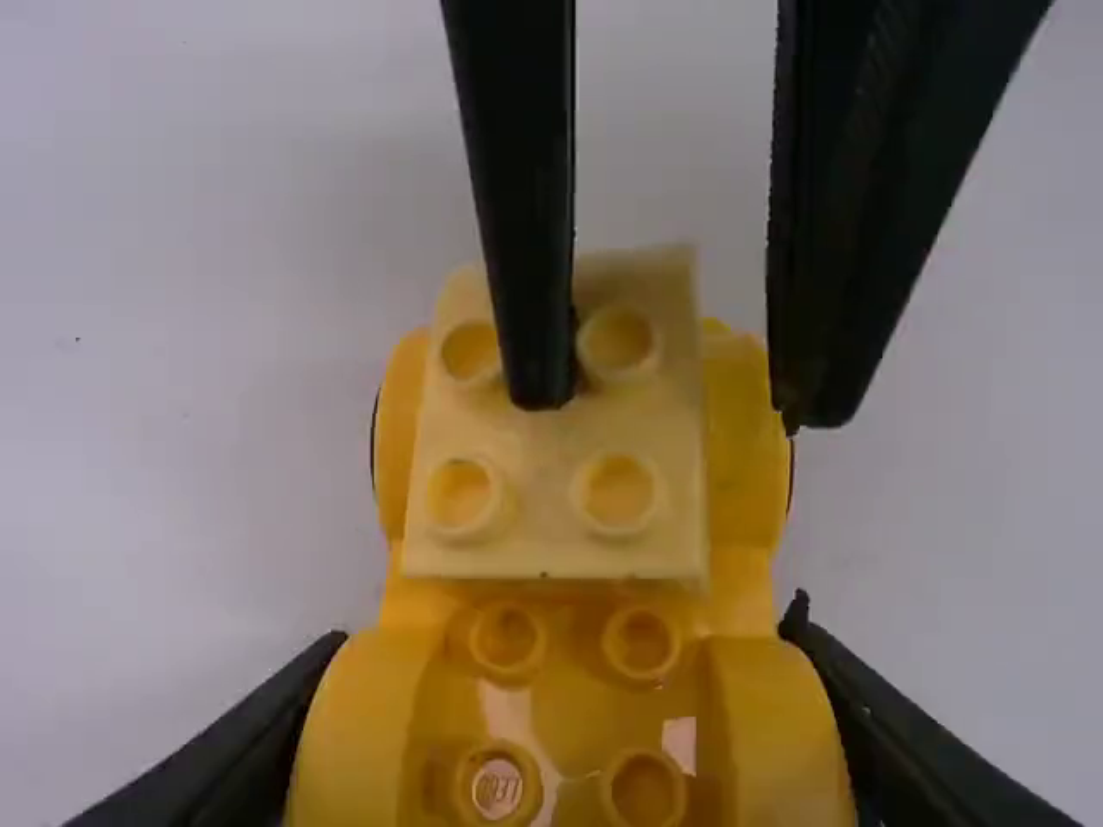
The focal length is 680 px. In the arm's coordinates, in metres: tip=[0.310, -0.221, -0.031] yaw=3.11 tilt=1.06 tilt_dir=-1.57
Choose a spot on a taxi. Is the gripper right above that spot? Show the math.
Taxi: at (578, 622)
Spot straight below the gripper: (569, 664)
Offset right in the image ≈ 0.002 m
Offset up in the image ≈ 0.000 m
Image right, in the arm's axes = (cos(yaw), sin(yaw)) = (cos(3.11), sin(3.11)) = (-1.000, 0.032)
Image up, in the arm's axes = (-sin(yaw), cos(yaw)) = (-0.032, -1.000)
Move = offset right * image right + offset up * image up = 0.002 * (-1.000, 0.032) + 0.000 * (-0.032, -1.000) = (-0.002, 0.000) m
Goal = tip + move = (0.310, -0.221) + (-0.002, 0.000) = (0.308, -0.221) m
Distance to move = sqrt((-0.002)^2 + 0.000^2) = 0.002 m
Lined up (within 0.02 m)? 0.002 < 0.02, so yes
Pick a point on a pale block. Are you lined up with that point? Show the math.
Pale block: at (664, 433)
Spot straight below the gripper: (569, 664)
Offset right in the image ≈ 0.013 m
Offset up in the image ≈ 0.015 m
Image right, in the arm's axes = (cos(yaw), sin(yaw)) = (cos(3.11), sin(3.11)) = (-1.000, 0.032)
Image up, in the arm's axes = (-sin(yaw), cos(yaw)) = (-0.032, -1.000)
Move = offset right * image right + offset up * image up = 0.013 * (-1.000, 0.032) + 0.015 * (-0.032, -1.000) = (-0.013, -0.015) m
Goal = tip + move = (0.310, -0.221) + (-0.013, -0.015) = (0.297, -0.236) m
Distance to move = sqrt((-0.013)^2 + (-0.015)^2) = 0.01985 m
Lined up (within 0.02 m)? 0.01985 < 0.02, so yes
